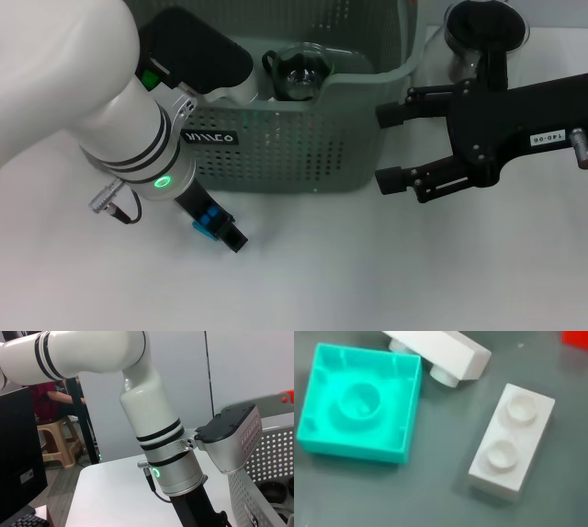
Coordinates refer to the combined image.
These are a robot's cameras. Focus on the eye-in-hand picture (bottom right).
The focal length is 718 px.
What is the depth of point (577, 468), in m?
0.21
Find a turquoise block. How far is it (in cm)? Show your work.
Position in the image: (359, 404)
Opposite edges: (304, 395), (415, 410)
Size in pixels = sqrt((415 - 304)^2 + (410 - 395)^2) = 112 px
Actual size ≈ 3.2 cm
Distance = focal length * actual size / size in pixels = 718 * 3.2 / 112 = 20.5 cm
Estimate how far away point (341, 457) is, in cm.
21.8
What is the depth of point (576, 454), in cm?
21.5
